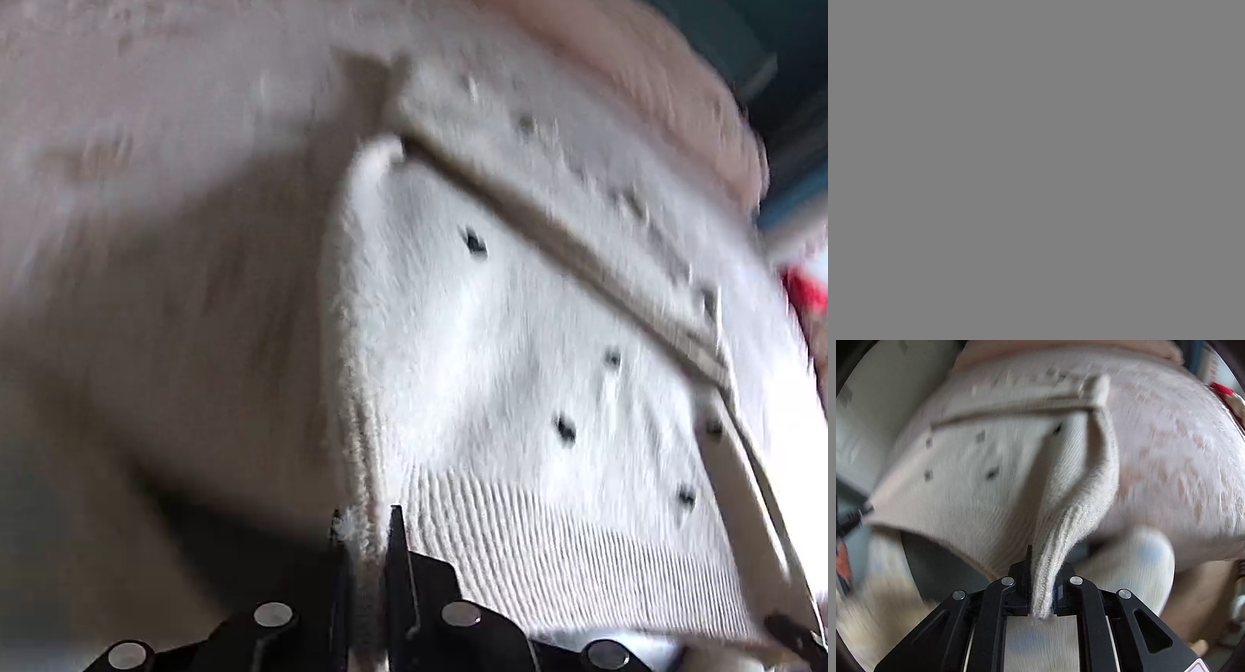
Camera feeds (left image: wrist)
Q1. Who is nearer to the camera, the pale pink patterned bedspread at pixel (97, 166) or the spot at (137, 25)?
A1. Comparing how far the pale pink patterned bedspread at pixel (97, 166) and the spot at (137, 25) are from the camera, the nearer is the pale pink patterned bedspread at pixel (97, 166).

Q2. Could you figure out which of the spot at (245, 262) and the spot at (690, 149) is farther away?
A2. Of the spot at (245, 262) and the spot at (690, 149), the one with the larger depth is the spot at (690, 149).

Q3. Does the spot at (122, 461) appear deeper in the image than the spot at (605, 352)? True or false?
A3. False.

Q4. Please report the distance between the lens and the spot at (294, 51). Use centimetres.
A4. The distance between the lens and the spot at (294, 51) is 37.6 cm.

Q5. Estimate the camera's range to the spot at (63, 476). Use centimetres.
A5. The z-distance from the camera to the spot at (63, 476) is 14.5 cm.

